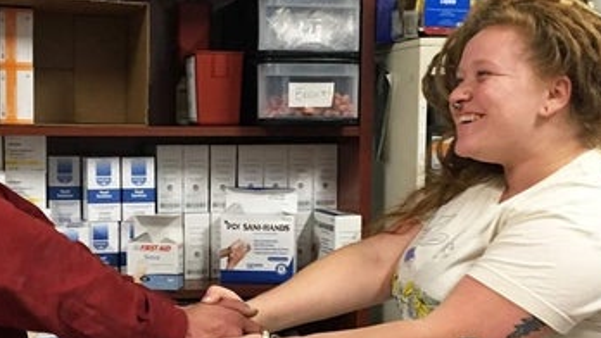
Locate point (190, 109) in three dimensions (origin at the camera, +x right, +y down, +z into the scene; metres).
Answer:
(-0.28, -0.15, 2.19)

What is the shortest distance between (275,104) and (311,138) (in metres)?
0.29

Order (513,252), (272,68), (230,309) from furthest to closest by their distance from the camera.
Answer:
(272,68)
(230,309)
(513,252)

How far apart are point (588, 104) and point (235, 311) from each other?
793mm

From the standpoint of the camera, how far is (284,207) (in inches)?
87.5

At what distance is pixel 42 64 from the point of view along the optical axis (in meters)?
2.26

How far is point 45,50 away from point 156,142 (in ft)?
1.26

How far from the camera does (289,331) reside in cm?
236

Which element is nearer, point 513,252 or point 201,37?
point 513,252

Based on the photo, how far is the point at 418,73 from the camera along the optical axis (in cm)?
210

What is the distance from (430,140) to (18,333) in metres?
1.13

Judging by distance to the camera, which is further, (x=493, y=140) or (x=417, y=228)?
(x=417, y=228)

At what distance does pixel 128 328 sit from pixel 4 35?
0.98 m

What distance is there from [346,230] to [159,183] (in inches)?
20.1

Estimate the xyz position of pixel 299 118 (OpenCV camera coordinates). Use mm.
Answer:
(-4, -123, 2098)

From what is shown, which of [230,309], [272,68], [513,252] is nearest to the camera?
[513,252]

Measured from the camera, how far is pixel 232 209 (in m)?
2.22

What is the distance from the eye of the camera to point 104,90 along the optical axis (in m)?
2.32

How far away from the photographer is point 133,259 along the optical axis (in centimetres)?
212

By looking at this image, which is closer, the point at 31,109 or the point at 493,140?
the point at 493,140

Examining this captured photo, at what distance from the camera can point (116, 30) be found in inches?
91.2

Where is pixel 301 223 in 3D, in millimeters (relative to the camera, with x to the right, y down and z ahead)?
(1, 145, 2290)

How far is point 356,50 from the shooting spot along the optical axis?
215cm
